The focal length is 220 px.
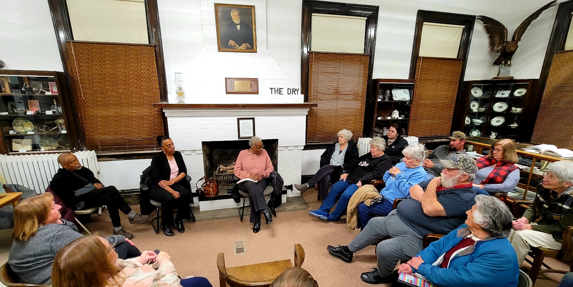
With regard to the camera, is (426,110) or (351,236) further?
(426,110)

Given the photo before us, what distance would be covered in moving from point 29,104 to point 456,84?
671cm

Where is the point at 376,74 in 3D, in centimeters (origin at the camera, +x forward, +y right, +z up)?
(385, 160, 123)

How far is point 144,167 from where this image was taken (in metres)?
3.30

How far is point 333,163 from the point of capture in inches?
137

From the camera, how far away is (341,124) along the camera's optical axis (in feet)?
12.7

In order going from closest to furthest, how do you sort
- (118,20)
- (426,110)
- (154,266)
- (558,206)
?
(154,266) → (558,206) → (118,20) → (426,110)

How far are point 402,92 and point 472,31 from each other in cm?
169

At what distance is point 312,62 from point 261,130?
1.38 metres

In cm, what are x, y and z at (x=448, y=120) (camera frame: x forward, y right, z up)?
(425, 316, 45)

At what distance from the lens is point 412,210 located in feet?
5.88

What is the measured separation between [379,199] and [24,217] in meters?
2.73

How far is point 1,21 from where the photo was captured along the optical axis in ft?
8.50

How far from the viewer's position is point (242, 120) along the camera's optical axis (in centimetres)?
318

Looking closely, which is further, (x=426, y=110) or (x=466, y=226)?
(x=426, y=110)

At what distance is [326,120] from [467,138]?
2164mm

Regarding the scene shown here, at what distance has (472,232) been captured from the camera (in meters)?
1.32

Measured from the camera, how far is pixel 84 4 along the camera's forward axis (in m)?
2.80

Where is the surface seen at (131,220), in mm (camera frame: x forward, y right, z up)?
(2693, -1920, -956)

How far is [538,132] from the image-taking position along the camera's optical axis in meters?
3.66

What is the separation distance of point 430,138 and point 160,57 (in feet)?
16.0

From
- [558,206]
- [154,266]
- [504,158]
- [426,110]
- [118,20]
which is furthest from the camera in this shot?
[426,110]
